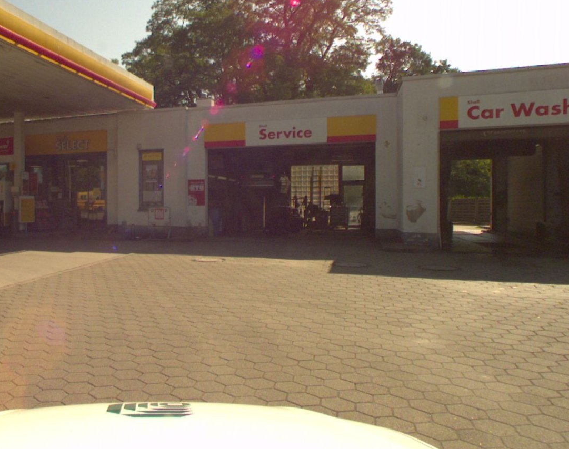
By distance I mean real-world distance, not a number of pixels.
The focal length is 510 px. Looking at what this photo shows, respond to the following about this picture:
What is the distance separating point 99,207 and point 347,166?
12.5 meters

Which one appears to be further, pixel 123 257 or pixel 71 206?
pixel 71 206

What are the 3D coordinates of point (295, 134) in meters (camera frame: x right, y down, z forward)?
(0.18, -2.91, 17.32)

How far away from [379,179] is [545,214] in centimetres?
461

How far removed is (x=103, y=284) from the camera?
294 inches

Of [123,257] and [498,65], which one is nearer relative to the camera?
[123,257]

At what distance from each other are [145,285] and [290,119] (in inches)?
431

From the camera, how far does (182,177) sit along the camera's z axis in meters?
17.6

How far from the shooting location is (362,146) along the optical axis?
25.1 m

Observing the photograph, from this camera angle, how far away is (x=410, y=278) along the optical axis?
9.04 m

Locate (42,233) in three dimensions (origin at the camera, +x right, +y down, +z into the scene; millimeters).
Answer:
(-8575, 348, 16740)

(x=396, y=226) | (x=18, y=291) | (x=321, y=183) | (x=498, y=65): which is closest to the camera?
(x=18, y=291)

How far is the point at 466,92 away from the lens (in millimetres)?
14749

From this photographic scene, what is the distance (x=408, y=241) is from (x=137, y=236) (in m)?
7.92

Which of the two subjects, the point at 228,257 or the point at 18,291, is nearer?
the point at 18,291

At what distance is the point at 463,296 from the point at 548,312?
107 centimetres

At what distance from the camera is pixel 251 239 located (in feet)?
50.6

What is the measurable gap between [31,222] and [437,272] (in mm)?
14446

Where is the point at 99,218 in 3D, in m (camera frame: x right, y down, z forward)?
(-7.19, -0.19, 18.81)

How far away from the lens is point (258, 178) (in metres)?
19.9

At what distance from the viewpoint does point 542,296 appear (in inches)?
307

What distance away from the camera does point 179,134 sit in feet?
57.4

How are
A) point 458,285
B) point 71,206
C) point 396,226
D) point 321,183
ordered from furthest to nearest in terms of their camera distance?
point 321,183, point 71,206, point 396,226, point 458,285
